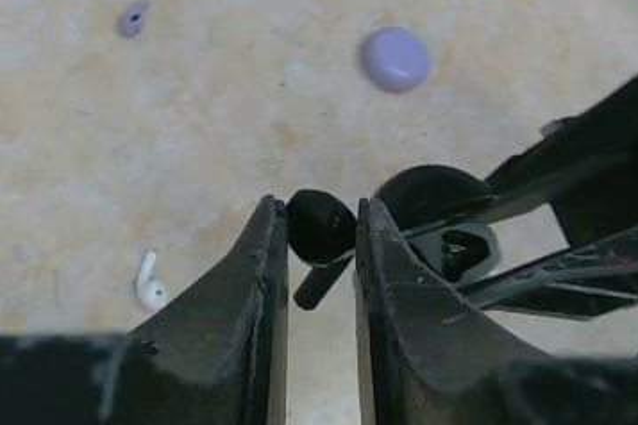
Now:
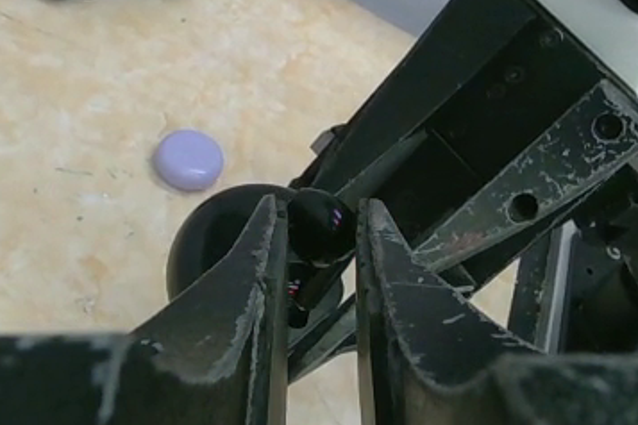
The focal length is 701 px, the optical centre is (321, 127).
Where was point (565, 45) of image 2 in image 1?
moved
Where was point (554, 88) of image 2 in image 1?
moved
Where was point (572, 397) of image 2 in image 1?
on the gripper
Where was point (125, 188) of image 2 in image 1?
[330, 68]
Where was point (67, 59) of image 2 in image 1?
out of view
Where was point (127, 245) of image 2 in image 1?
[318, 123]
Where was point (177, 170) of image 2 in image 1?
[382, 65]
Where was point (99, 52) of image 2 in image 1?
out of view
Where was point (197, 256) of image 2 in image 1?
moved
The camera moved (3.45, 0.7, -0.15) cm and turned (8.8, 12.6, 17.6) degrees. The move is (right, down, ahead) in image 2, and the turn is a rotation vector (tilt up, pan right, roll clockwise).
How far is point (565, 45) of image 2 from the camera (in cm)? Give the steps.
In image 1: it moved, so can't triangulate
Depth ≈ 20.6 cm
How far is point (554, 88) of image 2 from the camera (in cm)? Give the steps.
In image 1: it moved, so can't triangulate
Depth ≈ 20.9 cm
